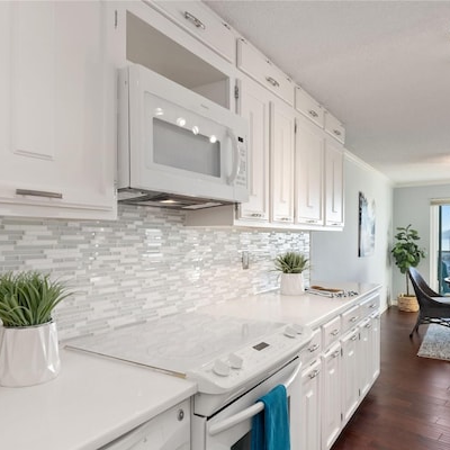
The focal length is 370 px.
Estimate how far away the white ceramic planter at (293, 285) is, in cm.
258.4
